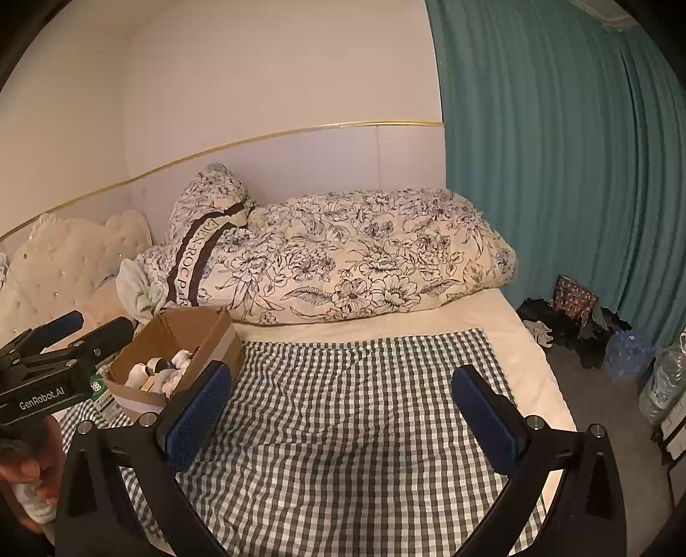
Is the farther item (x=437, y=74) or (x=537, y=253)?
(x=537, y=253)

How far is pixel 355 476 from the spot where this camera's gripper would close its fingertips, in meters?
0.33

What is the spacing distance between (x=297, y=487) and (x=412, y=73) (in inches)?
60.61

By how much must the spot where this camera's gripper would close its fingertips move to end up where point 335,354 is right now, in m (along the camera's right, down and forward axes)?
(-0.016, 0.116, 0.474)

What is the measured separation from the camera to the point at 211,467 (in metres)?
0.34

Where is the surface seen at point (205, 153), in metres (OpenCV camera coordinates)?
(-0.799, -0.790, 1.252)

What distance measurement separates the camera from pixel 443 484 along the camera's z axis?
0.29 meters

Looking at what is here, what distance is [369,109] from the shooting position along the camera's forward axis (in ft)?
3.51

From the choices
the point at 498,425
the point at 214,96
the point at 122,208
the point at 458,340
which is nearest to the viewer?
the point at 498,425

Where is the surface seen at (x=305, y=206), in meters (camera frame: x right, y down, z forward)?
(-0.131, -0.286, 0.894)

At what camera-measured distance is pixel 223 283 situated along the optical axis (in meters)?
0.69

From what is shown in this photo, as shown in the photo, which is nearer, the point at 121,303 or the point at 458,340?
the point at 458,340

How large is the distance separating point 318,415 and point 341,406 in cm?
4.7

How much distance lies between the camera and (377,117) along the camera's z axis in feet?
3.55

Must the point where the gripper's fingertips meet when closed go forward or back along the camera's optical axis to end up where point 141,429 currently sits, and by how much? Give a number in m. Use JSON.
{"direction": "back", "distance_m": 0.071}

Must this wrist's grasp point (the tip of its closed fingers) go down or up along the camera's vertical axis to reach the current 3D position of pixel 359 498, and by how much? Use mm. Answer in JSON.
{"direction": "down", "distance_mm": 272}

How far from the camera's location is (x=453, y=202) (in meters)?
0.89

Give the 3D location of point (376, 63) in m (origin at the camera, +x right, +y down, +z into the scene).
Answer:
(0.166, -1.097, 0.935)

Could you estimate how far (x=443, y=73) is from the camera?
922 millimetres

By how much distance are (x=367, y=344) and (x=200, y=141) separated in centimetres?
147.4

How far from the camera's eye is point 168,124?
1.17 meters

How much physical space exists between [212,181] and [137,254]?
3.095 ft

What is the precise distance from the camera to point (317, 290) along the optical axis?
2.256 ft

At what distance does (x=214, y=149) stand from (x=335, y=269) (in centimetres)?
116.0

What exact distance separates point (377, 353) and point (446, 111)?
1.21 metres

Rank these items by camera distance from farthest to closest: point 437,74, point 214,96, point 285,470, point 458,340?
point 214,96, point 437,74, point 458,340, point 285,470

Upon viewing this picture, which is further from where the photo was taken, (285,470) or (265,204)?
(265,204)
